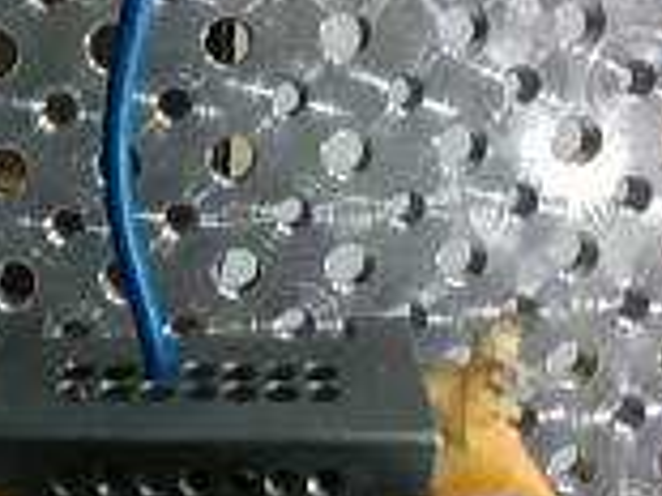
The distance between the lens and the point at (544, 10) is twenty-three centimetres.
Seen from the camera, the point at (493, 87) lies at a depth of twenty-three centimetres.
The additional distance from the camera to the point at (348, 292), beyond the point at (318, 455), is twelve centimetres.
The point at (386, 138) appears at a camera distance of twenty-three centimetres.
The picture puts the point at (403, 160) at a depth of twenty-three centimetres.
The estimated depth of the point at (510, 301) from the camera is twenty-four centimetres.
